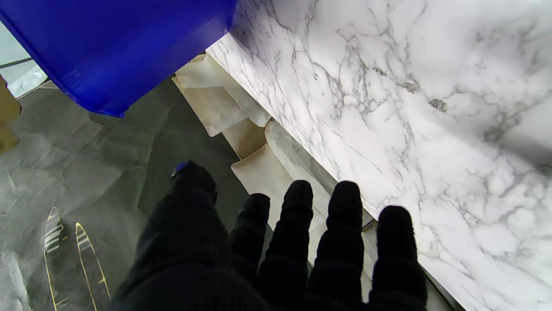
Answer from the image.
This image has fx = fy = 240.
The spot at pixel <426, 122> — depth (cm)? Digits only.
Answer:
19.4
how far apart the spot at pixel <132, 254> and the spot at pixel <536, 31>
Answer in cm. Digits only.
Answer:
80.0
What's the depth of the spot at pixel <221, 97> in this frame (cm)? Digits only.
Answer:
87.0
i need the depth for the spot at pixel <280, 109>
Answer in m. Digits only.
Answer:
0.472
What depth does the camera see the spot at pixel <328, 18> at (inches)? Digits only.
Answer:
8.4
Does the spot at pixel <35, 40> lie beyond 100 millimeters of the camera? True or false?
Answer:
true
